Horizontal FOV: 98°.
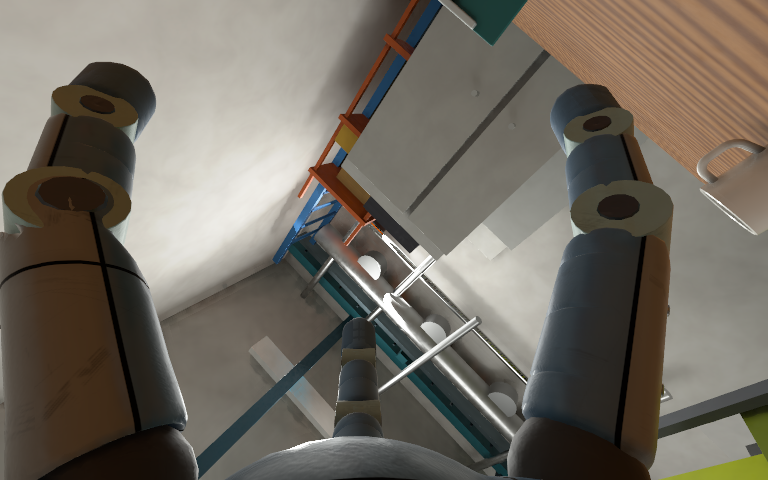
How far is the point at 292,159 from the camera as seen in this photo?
11.226 ft

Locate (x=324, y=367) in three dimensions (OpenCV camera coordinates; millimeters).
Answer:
(-848, 1818, 4785)

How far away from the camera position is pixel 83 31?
1.377 meters

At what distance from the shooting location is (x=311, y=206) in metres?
3.782

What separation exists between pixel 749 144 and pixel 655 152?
3314mm

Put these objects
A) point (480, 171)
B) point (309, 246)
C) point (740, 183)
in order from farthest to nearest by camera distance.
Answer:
point (309, 246), point (480, 171), point (740, 183)

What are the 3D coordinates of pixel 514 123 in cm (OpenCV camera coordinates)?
(78.7, -70.3, 202.4)

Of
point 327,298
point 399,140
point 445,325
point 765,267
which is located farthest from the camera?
point 327,298

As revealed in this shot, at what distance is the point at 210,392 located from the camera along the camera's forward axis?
12.398 ft

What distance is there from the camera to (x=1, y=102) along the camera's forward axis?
4.435ft

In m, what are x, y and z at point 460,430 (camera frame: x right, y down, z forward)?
(1.107, 2.758, 4.857)

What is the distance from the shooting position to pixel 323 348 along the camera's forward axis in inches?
175.55

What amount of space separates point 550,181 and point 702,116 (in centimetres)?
274.1

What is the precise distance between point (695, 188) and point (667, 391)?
6.687 feet

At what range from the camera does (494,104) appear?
209.6 cm

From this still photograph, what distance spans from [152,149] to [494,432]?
514.6 centimetres

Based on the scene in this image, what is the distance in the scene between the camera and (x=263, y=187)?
340.9cm

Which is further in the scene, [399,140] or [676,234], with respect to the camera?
[676,234]

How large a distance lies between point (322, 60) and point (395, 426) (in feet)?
15.329

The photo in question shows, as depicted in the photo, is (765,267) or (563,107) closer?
(563,107)

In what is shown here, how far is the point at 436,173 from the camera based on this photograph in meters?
2.408

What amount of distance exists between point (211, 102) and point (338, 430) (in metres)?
2.463

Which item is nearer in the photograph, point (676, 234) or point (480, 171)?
point (480, 171)
